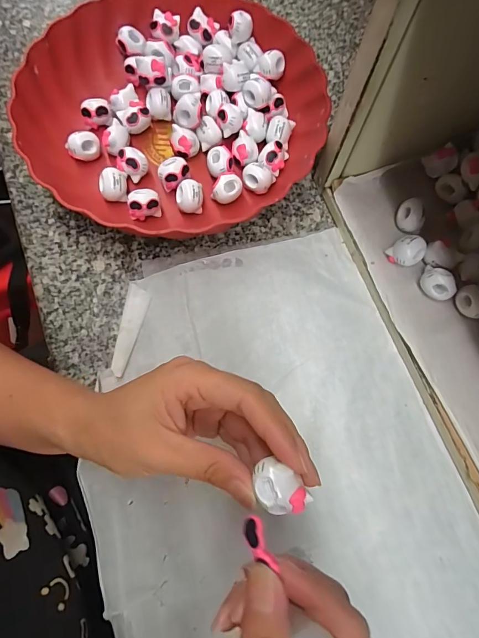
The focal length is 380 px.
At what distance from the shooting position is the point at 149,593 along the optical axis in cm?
23.4

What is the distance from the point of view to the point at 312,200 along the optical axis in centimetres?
32.8

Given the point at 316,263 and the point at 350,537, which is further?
the point at 316,263

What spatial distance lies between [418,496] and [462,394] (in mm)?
75

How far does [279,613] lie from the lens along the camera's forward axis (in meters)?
0.143

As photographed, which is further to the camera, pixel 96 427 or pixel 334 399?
pixel 334 399

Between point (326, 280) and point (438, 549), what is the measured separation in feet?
0.652

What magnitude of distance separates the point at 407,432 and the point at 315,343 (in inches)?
3.52

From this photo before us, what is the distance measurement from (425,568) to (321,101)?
349 millimetres

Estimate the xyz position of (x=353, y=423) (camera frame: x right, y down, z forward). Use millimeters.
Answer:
(81, 74, 268)

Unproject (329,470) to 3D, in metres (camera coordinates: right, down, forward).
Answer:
(0.062, 0.104, 0.258)

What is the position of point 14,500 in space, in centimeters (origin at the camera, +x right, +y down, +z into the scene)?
(-13.7, 11.0, 23.0)

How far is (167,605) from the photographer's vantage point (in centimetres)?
23.4

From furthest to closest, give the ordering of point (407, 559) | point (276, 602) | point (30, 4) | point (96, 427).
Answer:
point (30, 4)
point (407, 559)
point (96, 427)
point (276, 602)

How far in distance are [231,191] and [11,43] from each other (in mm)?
288

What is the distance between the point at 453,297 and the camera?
27.9 cm

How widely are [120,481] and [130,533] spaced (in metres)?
0.033

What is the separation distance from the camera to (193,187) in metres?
0.300

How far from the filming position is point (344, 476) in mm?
258

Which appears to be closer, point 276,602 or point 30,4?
point 276,602

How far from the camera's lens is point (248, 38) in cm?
33.8

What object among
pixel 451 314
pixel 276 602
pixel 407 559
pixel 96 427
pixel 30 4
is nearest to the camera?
pixel 276 602

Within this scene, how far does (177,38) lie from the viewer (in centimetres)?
34.8
